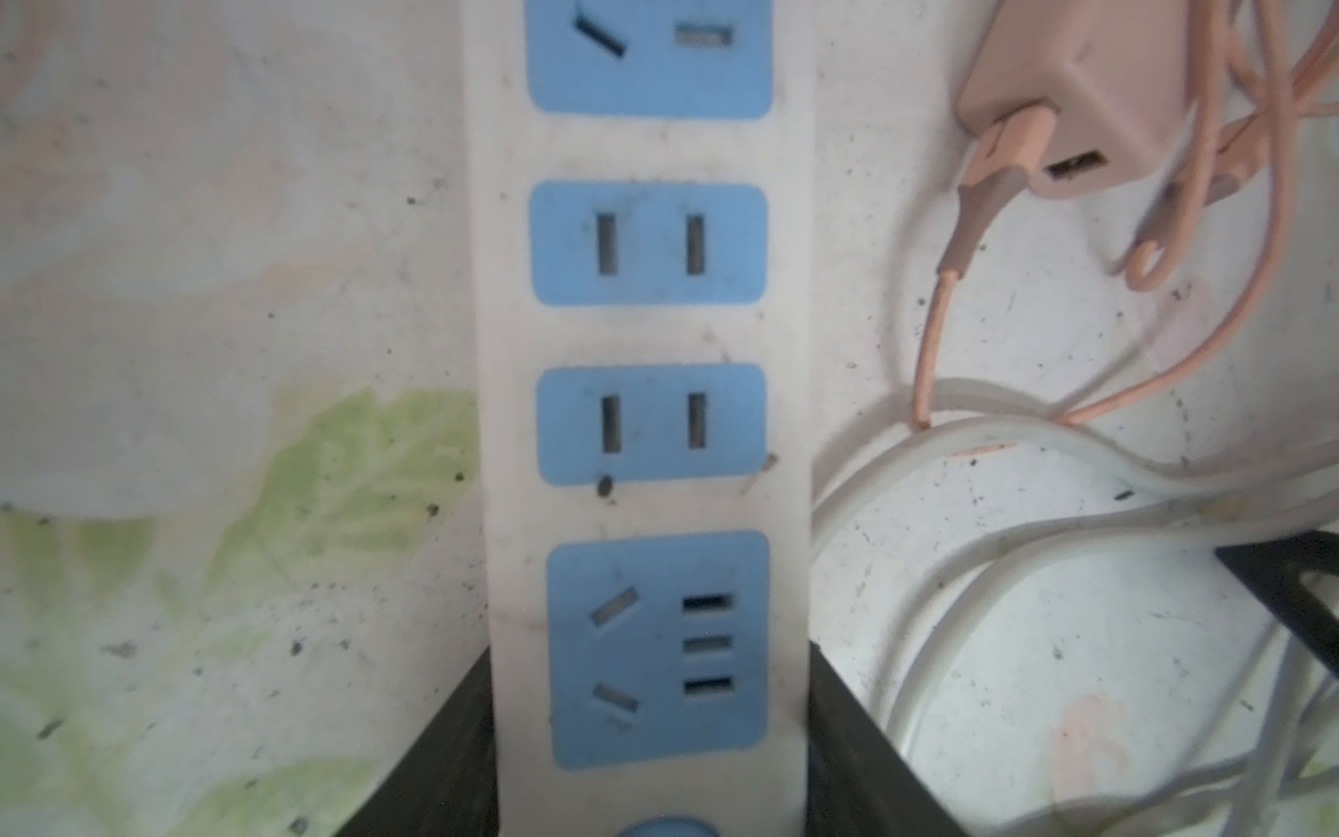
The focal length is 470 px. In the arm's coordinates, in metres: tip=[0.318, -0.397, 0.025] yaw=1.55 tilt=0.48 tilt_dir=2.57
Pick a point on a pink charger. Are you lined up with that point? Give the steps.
Pink charger: pixel (1086, 95)
Where the gripper would land: (649, 674)
Gap right in the image ~ 0.094 m
Gap up in the image ~ 0.112 m
Image right, in the arm's axes = (cos(yaw), sin(yaw)) = (cos(1.55), sin(1.55)) = (0.021, 1.000)
Image up, in the arm's axes = (-sin(yaw), cos(yaw)) = (-1.000, 0.021)
Move = gap right * image right + gap up * image up = 0.094 * (0.021, 1.000) + 0.112 * (-1.000, 0.021) = (-0.110, 0.096) m
Goal = tip + move = (0.318, -0.397) + (-0.110, 0.096) = (0.208, -0.301) m
Distance to move = sqrt((-0.110)**2 + 0.096**2) = 0.146 m
Lined up (within 0.02 m)? 0.146 >= 0.02, so no
